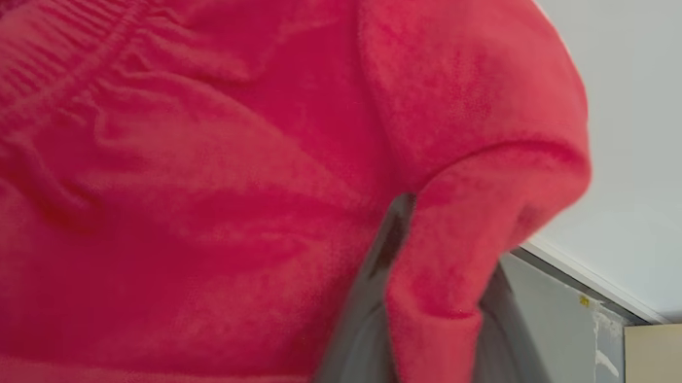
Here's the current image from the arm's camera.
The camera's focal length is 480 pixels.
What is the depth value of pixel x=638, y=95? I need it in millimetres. It's about 401mm away.
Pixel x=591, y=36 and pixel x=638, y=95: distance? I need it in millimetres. Roughly 81mm.
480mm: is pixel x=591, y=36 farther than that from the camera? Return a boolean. False
